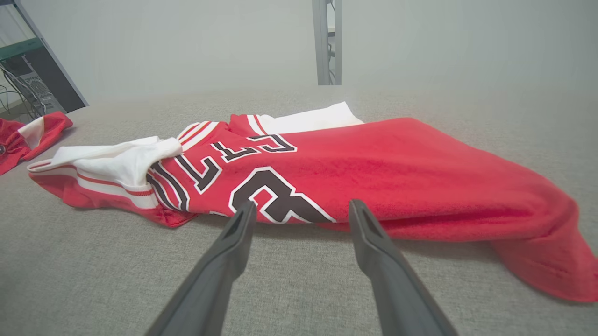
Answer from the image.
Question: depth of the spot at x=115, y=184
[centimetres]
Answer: 18.5 centimeters

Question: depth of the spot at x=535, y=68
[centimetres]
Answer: 52.1 centimeters

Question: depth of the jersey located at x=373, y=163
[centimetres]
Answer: 14.5 centimeters

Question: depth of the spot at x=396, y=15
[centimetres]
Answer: 52.9 centimeters

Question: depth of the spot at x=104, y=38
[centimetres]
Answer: 70.3 centimeters

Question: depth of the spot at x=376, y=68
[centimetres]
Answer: 61.6 centimeters

